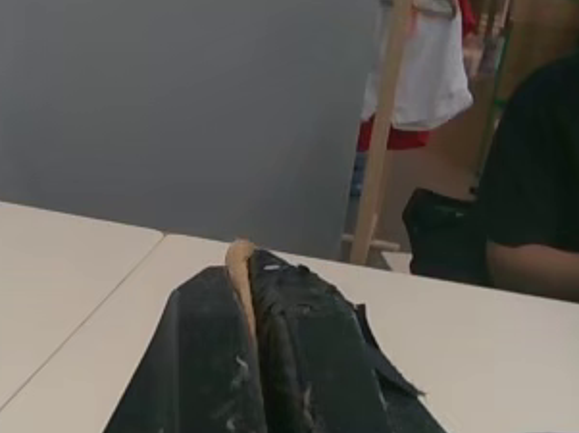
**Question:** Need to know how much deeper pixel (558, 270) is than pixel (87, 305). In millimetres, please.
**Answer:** approx. 379 mm

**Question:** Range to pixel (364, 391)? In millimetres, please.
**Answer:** approx. 68 mm

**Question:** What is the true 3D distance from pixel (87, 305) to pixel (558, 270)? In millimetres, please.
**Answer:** approx. 604 mm

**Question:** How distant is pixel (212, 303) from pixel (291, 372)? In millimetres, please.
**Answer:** approx. 13 mm

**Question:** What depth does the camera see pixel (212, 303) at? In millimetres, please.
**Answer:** approx. 78 mm

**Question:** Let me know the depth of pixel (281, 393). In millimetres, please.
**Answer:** approx. 68 mm

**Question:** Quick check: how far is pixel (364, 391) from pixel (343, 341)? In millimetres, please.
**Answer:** approx. 7 mm

